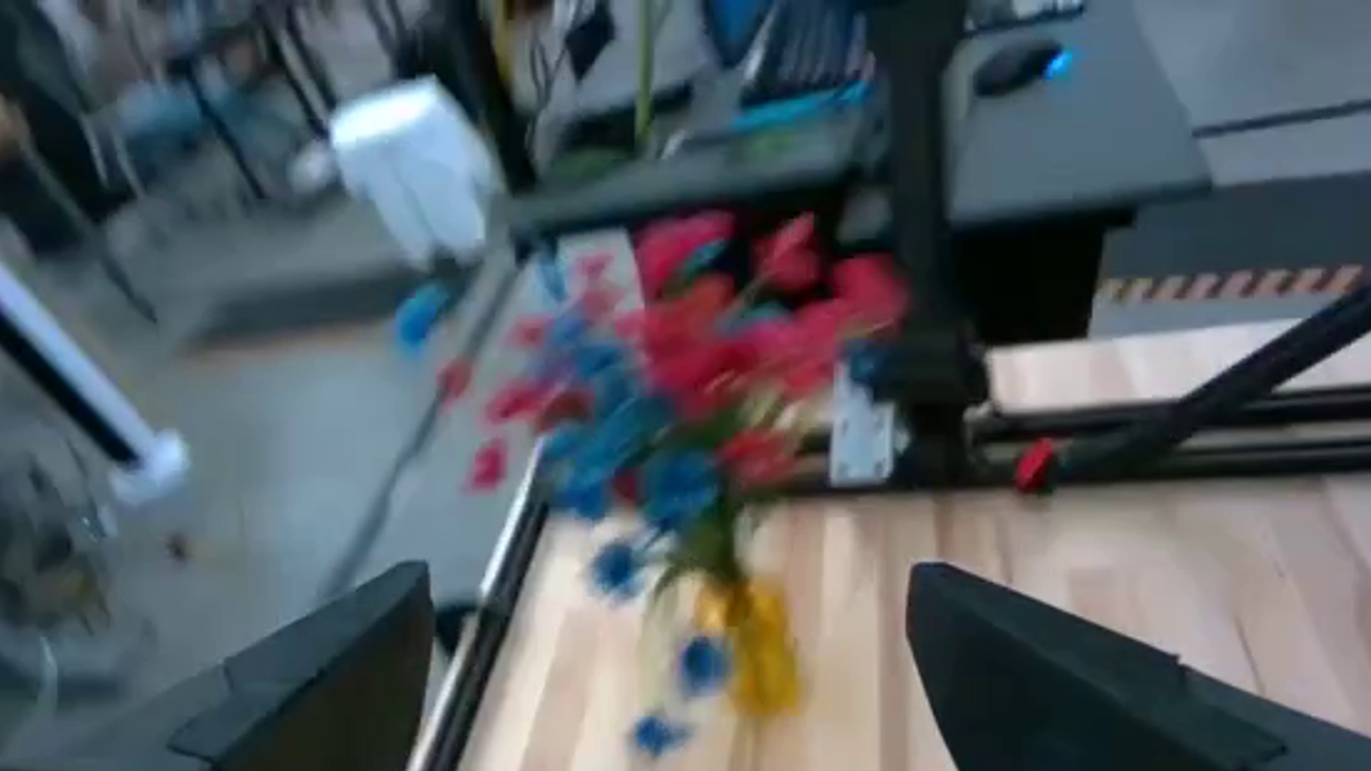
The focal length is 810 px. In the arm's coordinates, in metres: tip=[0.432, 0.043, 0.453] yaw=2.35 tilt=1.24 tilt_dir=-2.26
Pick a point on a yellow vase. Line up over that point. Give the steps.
Yellow vase: at (740, 613)
Going straight down, the gripper lands: below the image
Error right in the image ≈ -0.017 m
Error up in the image ≈ 0.276 m
Image right, in the arm's axes = (cos(yaw), sin(yaw)) = (cos(2.35), sin(2.35)) = (-0.703, 0.711)
Image up, in the arm's axes = (-sin(yaw), cos(yaw)) = (-0.711, -0.703)
Move = error right × image right + error up × image up = -0.017 × (-0.703, 0.711) + 0.276 × (-0.711, -0.703) = (-0.184, -0.206) m
Goal = tip + move = (0.432, 0.043) + (-0.184, -0.206) = (0.248, -0.163) m
Length of the move = √((-0.184)² + (-0.206)²) = 0.276 m
Already lined up (within 0.02 m)? 0.276 ≥ 0.02, so no
